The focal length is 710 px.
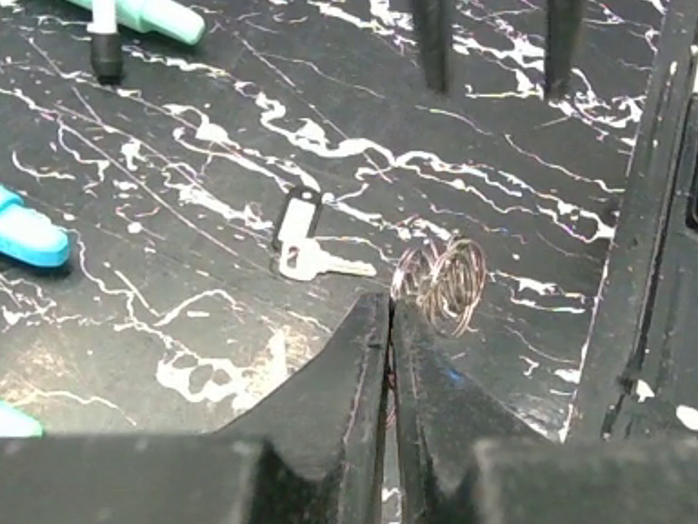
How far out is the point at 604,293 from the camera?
1.366 feet

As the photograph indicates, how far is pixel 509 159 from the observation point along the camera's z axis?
1.506ft

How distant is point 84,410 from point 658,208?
362mm

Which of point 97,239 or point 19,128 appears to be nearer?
point 97,239

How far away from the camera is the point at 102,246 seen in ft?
1.294

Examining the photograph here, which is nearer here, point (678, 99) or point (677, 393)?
point (677, 393)

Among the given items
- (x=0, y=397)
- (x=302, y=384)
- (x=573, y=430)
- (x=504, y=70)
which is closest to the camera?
(x=302, y=384)

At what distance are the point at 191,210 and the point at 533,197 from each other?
210 mm

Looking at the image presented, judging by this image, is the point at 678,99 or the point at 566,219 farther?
the point at 678,99

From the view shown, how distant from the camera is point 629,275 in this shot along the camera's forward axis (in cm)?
42.6

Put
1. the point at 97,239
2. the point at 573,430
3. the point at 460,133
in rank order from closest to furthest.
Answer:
1. the point at 573,430
2. the point at 97,239
3. the point at 460,133

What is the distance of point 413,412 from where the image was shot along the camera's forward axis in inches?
3.46

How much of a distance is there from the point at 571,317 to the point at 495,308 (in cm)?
4.5

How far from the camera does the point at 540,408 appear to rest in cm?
37.2

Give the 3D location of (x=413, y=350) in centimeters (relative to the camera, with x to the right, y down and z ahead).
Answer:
(1.0, 1.3, 11.0)

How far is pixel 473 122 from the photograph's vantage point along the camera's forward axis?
47.2cm

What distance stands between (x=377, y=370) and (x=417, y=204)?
13.14 inches

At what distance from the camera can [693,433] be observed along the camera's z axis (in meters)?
0.375

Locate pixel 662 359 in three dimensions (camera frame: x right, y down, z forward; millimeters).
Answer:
(180, 56, 399)

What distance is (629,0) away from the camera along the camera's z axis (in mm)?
565

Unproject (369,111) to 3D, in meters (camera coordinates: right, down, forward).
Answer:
(0.014, -0.099, 0.467)

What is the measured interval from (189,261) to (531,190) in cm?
21.5

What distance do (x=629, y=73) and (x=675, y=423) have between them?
271 millimetres
